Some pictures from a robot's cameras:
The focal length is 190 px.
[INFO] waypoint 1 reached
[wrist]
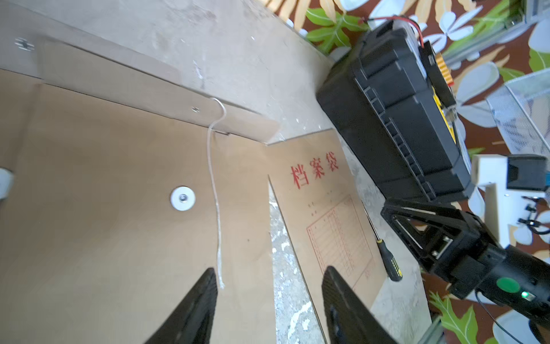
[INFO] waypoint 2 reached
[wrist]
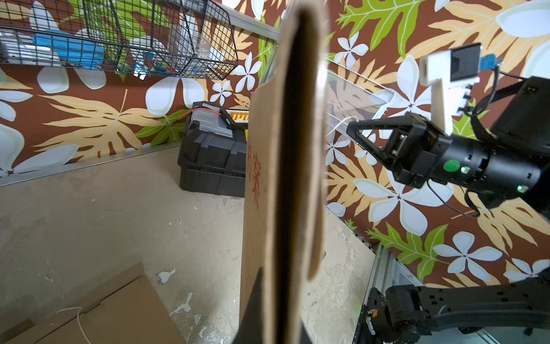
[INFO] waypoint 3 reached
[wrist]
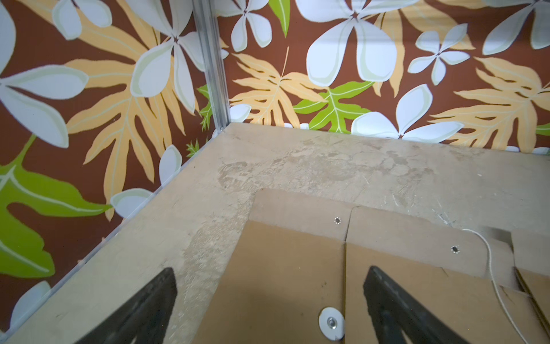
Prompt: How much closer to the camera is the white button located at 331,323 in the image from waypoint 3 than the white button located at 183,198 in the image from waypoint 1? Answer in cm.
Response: 3.7 centimetres.

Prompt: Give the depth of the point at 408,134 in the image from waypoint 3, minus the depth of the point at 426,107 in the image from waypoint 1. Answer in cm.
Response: 10.9 centimetres.

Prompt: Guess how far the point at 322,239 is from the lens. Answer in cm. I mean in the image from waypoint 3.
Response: About 23.9 centimetres.

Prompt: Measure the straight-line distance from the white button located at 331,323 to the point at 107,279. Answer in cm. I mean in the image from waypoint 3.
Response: About 24.3 centimetres.

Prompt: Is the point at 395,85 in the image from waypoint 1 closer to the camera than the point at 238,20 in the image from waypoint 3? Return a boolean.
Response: True

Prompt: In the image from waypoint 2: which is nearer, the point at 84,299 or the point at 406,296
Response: The point at 84,299.

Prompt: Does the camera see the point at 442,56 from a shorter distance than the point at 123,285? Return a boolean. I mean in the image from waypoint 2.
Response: True

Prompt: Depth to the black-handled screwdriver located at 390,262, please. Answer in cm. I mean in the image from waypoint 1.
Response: About 44.1 centimetres.

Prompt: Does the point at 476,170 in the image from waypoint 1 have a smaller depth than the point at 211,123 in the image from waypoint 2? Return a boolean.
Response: True

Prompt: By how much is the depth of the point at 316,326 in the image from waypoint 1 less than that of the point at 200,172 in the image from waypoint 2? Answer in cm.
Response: 19.7 centimetres.

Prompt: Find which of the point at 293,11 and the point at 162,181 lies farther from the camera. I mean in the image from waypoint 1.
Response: The point at 293,11.

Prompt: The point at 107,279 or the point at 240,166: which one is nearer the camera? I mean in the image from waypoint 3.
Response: The point at 107,279.

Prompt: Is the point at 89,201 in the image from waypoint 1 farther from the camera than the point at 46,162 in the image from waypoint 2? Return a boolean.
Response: False

